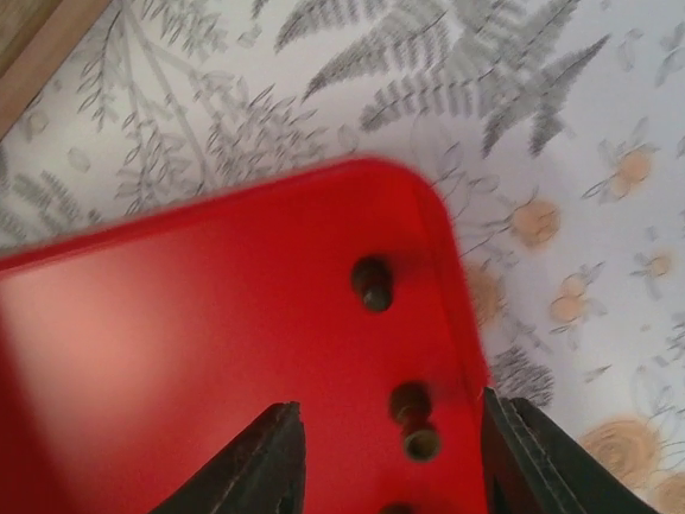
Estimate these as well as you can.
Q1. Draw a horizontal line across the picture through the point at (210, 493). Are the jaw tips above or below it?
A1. In the picture, the jaw tips are above the point at (210, 493).

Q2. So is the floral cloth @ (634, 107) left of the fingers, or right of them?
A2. Pretty sure it's right.

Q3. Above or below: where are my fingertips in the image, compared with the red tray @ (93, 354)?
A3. In the image, the fingertips are below the red tray @ (93, 354).

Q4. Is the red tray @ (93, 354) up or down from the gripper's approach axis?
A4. For pointing at the red tray @ (93, 354), the required vertical shift in the gripper's frame is down.

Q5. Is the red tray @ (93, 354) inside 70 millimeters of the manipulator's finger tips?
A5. Nope

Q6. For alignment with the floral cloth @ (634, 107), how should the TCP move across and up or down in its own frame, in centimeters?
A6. Move the gripper 8.5 centimeters right and 3.8 centimeters up.

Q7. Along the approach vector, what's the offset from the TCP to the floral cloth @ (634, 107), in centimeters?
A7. 12.5 centimeters from the fingertips.

